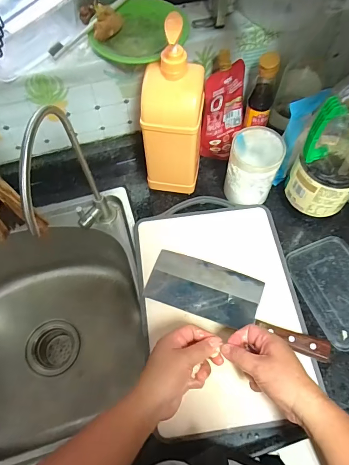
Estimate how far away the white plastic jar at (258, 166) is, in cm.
58.8
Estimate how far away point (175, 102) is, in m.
0.491
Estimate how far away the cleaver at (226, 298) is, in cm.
51.3
